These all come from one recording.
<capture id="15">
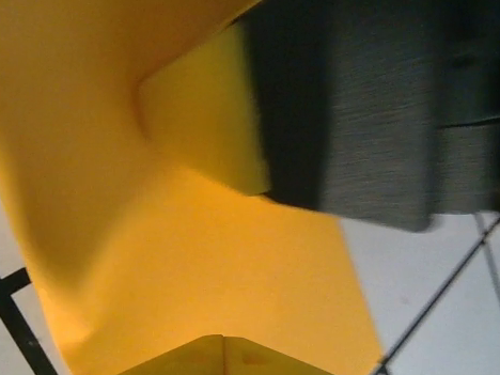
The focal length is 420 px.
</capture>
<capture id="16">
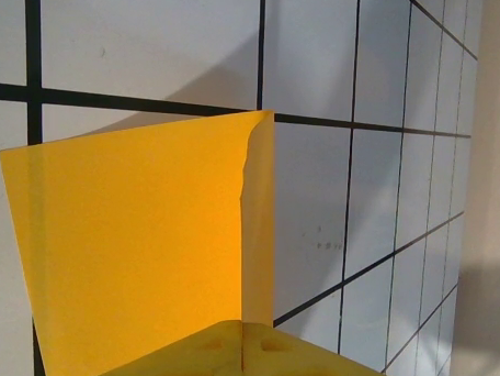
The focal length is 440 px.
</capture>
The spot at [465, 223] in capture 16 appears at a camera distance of 25 inches.
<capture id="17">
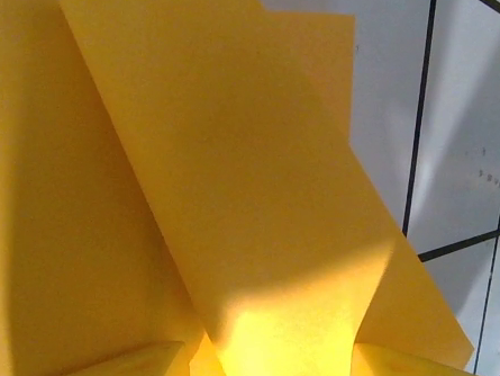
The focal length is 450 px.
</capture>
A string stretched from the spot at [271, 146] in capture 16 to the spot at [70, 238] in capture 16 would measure 4 inches.
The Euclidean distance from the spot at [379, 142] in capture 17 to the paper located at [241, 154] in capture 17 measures 3 inches.
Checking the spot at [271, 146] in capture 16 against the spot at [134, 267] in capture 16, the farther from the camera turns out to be the spot at [271, 146] in capture 16.
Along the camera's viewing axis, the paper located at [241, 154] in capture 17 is 3 inches out.
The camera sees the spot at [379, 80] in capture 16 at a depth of 12 inches.
